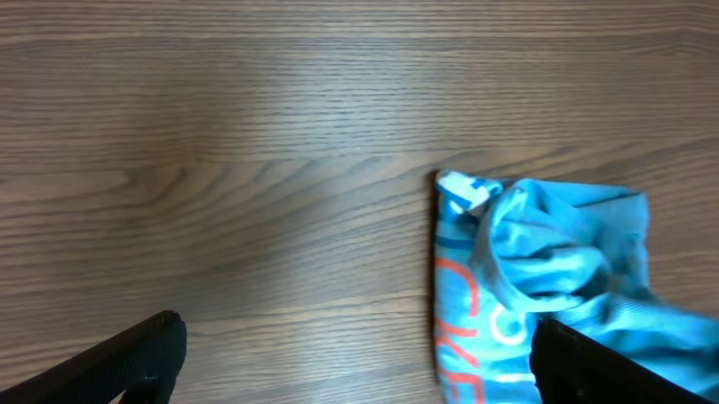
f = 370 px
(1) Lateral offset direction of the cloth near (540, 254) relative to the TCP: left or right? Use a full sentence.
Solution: Measured against the claw, the cloth lies right.
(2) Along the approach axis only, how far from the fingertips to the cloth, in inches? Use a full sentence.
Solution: The remaining forward travel before the fingers are even with the cloth is 6.4 inches.
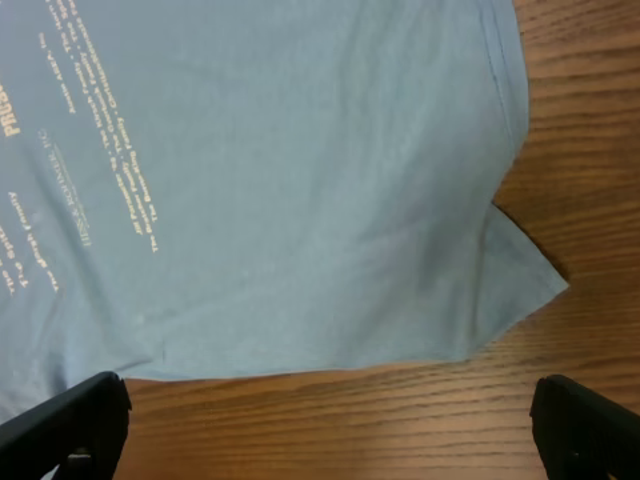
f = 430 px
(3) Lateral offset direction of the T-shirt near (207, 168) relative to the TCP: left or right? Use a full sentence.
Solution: Measured against the claw, the T-shirt lies left.
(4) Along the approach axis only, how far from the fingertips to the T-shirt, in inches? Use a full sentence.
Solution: The remaining forward travel before the fingers are even with the T-shirt is 7.9 inches.
